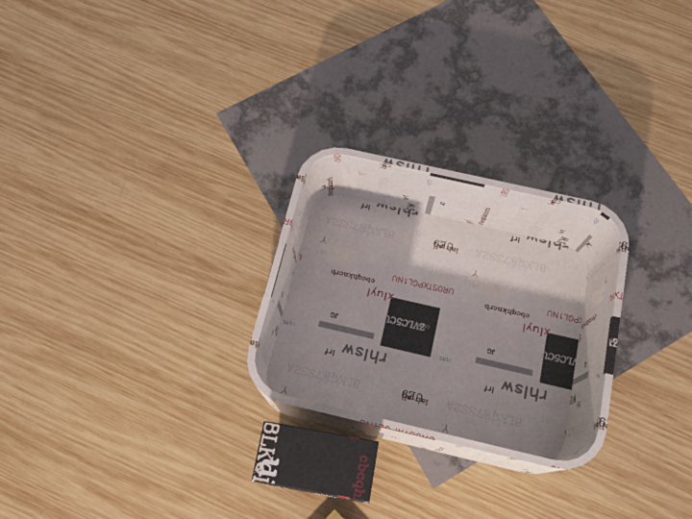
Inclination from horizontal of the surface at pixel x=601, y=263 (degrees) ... 90°
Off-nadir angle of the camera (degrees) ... 18°
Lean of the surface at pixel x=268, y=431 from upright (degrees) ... 89°
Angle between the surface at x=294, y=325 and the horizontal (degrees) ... 0°
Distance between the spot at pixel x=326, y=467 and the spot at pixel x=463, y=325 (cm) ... 18 cm
